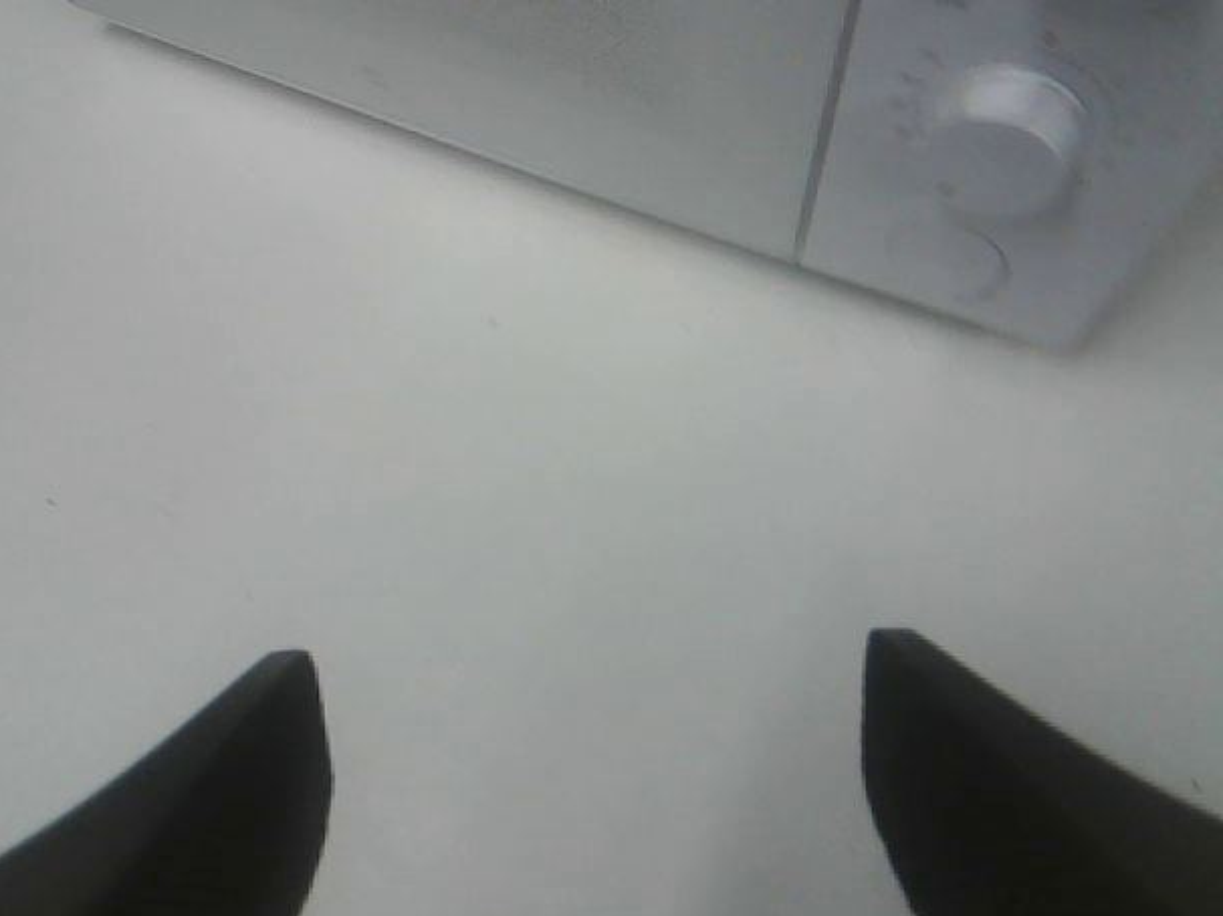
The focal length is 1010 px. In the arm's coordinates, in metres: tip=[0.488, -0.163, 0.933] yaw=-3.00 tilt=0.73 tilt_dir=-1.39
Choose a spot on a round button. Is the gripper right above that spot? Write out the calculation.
Round button: at (1006, 136)
Going straight down, the gripper lands at: (584, 785)
Error right in the picture ≈ 0.104 m
Error up in the picture ≈ 0.146 m
Picture right, in the arm's axes = (cos(yaw), sin(yaw)) = (cos(-3.00), sin(-3.00)) = (-0.990, -0.141)
Picture up, in the arm's axes = (-sin(yaw), cos(yaw)) = (0.141, -0.990)
Move = error right × picture right + error up × picture up = 0.104 × (-0.990, -0.141) + 0.146 × (0.141, -0.990) = (-0.082, -0.159) m
Target = tip + move = (0.488, -0.163) + (-0.082, -0.159) = (0.406, -0.322) m
Length of the move = √((-0.082)² + (-0.159)²) = 0.179 m
Lined up (within 0.02 m)? 0.179 ≥ 0.02, so no
